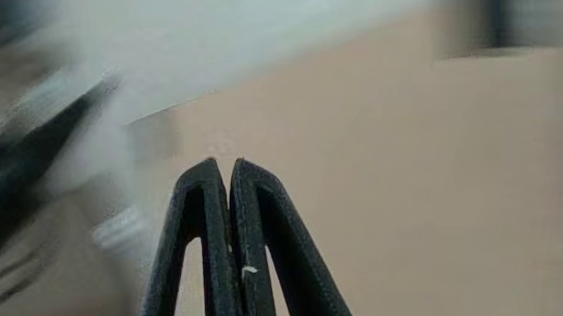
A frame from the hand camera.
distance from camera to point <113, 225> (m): 0.965
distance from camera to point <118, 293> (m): 1.027
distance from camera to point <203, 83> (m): 0.652
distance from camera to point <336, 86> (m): 0.352
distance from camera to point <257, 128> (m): 0.397
